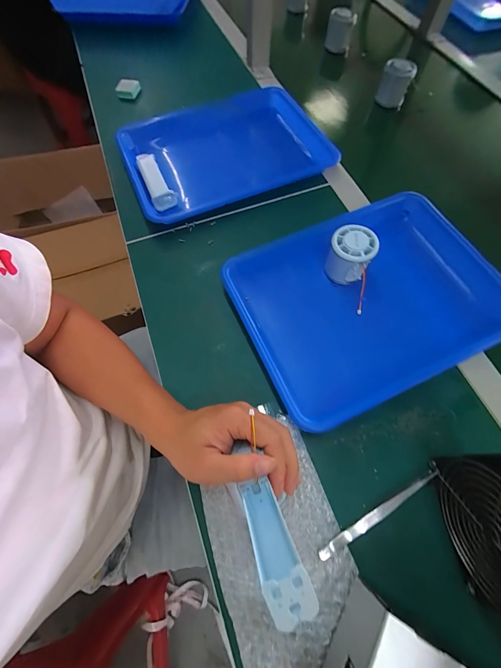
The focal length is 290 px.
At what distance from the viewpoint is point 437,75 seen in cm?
70.0

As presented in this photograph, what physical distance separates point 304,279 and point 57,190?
1244 mm

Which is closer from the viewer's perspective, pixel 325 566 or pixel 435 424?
pixel 325 566

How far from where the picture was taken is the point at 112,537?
0.339 meters

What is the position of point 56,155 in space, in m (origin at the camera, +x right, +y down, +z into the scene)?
(-0.746, -0.687, 1.101)

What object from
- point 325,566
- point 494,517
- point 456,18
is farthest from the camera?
point 456,18

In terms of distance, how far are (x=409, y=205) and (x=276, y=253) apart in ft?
0.717

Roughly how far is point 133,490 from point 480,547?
14.41 inches

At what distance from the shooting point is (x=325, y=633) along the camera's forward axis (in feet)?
0.832

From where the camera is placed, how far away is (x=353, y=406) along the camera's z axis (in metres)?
0.314

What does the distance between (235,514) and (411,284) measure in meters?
0.369

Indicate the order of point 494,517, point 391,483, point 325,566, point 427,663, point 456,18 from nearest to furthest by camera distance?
point 427,663
point 494,517
point 325,566
point 391,483
point 456,18

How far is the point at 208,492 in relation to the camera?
0.984 ft

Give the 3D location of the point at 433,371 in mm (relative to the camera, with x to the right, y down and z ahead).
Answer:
(211, 43, 330)

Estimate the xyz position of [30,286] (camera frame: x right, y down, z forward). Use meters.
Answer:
(-0.224, -0.048, 0.291)

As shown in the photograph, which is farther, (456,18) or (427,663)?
(456,18)

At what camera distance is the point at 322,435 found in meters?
0.324

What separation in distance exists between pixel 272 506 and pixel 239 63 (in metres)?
0.924

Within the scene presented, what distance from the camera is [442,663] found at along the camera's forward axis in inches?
7.45

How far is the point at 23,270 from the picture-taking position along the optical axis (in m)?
0.290

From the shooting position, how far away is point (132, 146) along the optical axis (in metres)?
0.532

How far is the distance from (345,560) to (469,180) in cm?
94.1

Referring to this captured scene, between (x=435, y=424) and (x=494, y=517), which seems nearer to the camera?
(x=494, y=517)
